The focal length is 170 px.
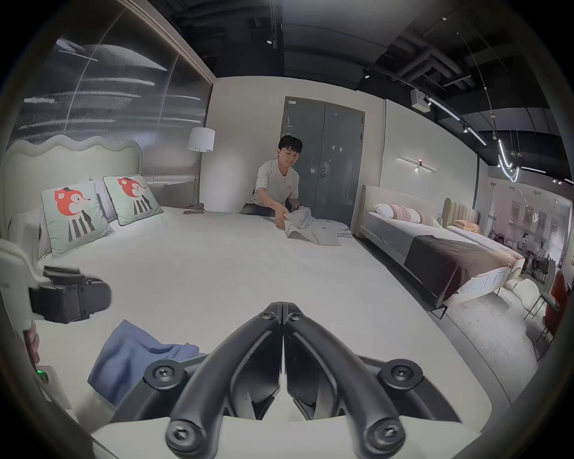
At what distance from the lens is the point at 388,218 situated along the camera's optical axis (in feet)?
7.389

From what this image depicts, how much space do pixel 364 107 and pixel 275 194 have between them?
2.580 metres

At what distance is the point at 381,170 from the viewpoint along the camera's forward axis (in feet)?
8.719

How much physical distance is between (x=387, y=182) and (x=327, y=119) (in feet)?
5.156

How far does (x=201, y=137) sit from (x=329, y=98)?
7.242ft

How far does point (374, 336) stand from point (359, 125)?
125.85 inches

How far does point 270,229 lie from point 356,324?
2.420 ft

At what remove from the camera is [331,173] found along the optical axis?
271.9cm

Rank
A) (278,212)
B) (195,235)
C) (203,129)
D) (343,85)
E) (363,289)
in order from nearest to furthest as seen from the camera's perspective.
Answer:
(363,289) < (195,235) < (278,212) < (203,129) < (343,85)

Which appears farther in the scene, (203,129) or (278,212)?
(203,129)

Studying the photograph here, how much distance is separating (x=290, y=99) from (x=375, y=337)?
10.487 feet

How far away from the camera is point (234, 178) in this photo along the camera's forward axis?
2.656 meters

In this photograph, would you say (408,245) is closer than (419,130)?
Yes

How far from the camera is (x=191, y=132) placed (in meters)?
1.778

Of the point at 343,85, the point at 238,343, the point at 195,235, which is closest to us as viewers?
the point at 238,343

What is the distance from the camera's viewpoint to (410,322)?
340 millimetres

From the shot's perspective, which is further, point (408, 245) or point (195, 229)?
point (408, 245)

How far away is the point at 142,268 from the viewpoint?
42.2 centimetres

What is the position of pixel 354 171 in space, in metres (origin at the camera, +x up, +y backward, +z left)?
(1.031, -2.707, -1.180)

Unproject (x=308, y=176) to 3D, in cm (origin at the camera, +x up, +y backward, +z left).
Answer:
(90.4, -272.5, -34.9)

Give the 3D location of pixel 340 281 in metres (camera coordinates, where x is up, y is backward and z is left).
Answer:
(-0.170, -0.532, -0.176)

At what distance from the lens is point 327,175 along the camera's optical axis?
2.730 m

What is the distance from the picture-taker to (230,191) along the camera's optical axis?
2705 mm
